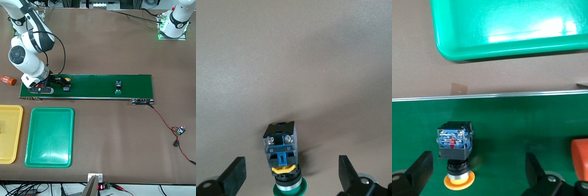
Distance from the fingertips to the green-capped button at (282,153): 0.024 metres.
